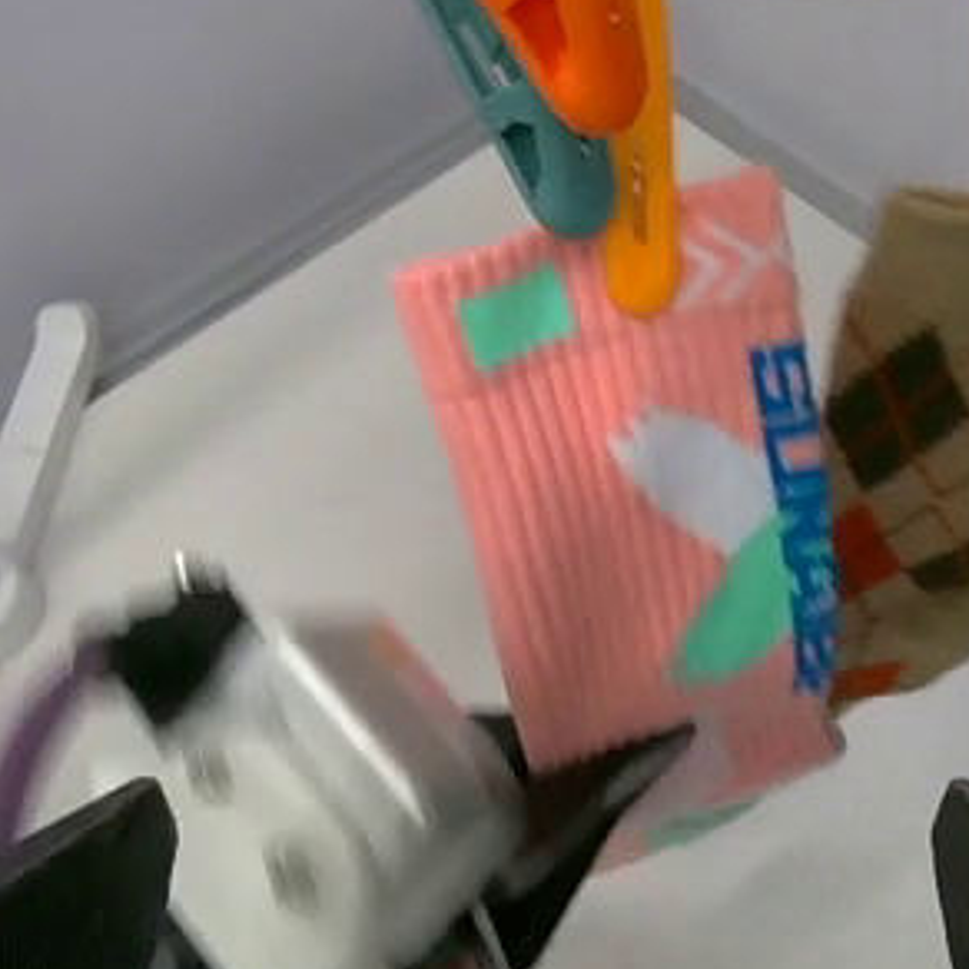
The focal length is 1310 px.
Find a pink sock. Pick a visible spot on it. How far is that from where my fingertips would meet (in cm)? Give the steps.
Where the fingertips would meet: at (547, 805), depth ≈ 14.9 cm
Pink sock: at (635, 459), depth ≈ 26.5 cm
Forward = object depth − fingertip depth = 26.5 − 14.9 = 11.6 cm
Right of the fingertips ≈ 1.5 cm
Down from the fingertips ≈ -5.4 cm
Distance = √(forward² + right² + down²) = √(11.6² + 1.5² + (-5.4)²) = 12.9 cm
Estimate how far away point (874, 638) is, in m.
0.321
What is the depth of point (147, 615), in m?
0.189
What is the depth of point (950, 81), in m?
0.655
